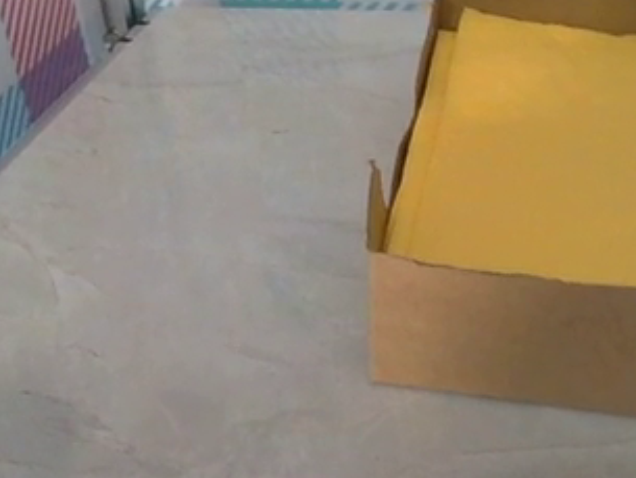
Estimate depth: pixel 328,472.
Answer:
It's roughly 10.0 inches from the lens.
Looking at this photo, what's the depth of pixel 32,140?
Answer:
I'd say 17.1 inches.
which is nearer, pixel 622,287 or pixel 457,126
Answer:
Pixel 622,287 is the nearer one.
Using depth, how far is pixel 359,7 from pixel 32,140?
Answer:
Close to 10.2 inches.
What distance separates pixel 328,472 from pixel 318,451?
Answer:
I'd say 0.4 inches.
